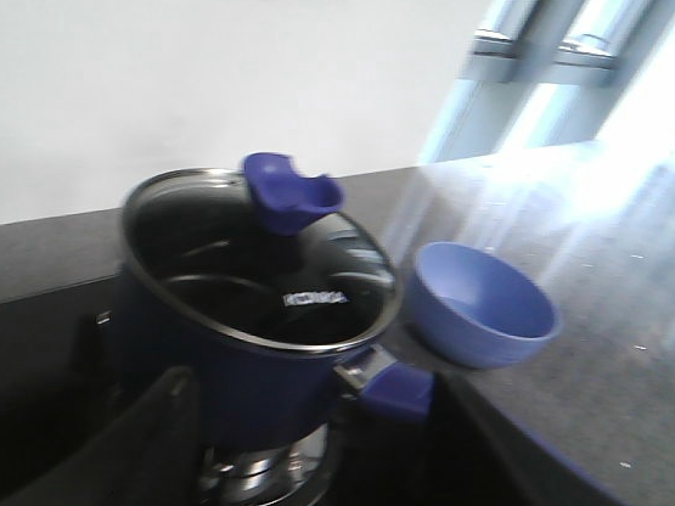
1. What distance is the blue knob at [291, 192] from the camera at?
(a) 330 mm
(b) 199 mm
a
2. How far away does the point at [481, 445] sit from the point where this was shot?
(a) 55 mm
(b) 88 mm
b
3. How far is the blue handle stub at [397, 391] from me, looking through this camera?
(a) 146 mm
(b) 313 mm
b
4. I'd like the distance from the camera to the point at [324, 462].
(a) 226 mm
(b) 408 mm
b
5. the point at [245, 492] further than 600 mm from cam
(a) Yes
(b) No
b
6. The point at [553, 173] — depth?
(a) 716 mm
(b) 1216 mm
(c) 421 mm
b
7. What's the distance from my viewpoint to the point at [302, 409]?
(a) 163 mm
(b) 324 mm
b
